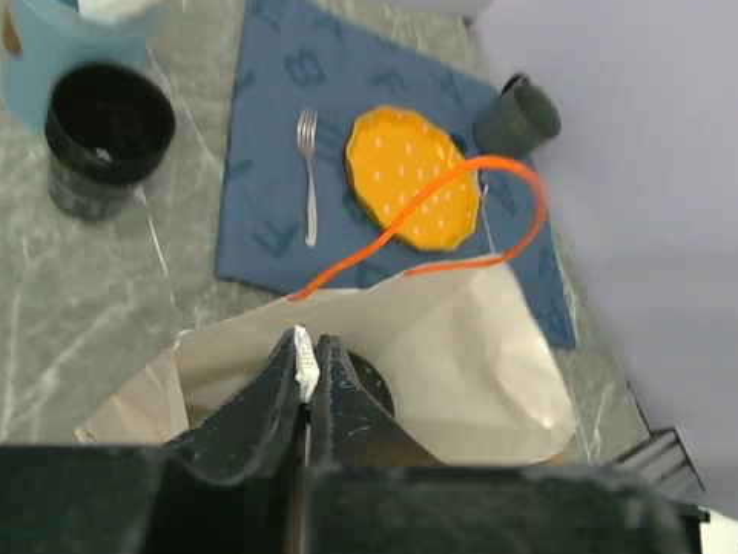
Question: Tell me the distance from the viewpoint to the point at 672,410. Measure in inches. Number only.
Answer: 34.2

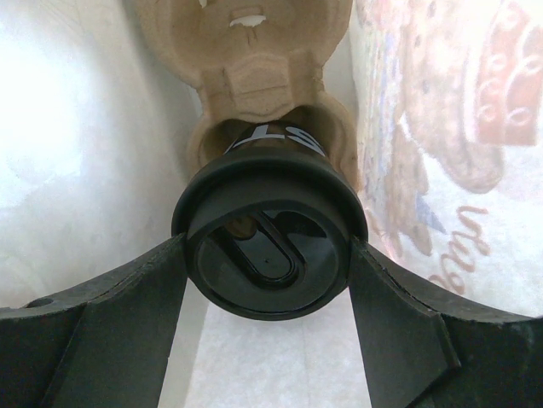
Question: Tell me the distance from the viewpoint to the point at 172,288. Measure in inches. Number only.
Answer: 5.0

